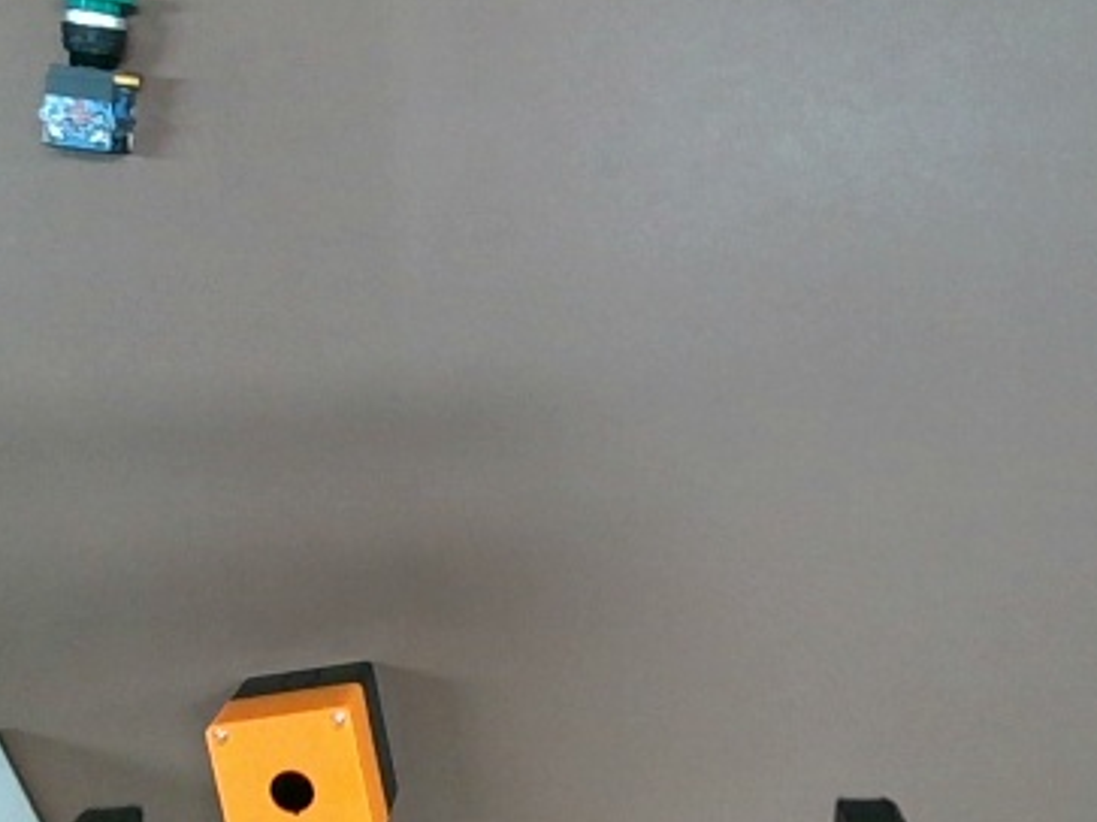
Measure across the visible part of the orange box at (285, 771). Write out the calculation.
True size ~ 8.5 cm
Endpoints: (215, 785), (388, 753)
Size in pixels = sqrt((388 - 215)**2 + (785 - 753)**2) = 176 px
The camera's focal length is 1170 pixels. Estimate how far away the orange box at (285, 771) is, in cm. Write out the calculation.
Distance = focal length * true size / size in pixels = 1170 * 8.5 / 176 = 56.5 cm
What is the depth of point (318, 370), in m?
0.603
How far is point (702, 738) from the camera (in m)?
0.626
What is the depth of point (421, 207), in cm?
58.9
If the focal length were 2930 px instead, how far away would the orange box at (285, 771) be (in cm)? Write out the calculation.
Distance = focal length * true size / size in pixels = 2930 * 8.5 / 176 = 141.5 cm
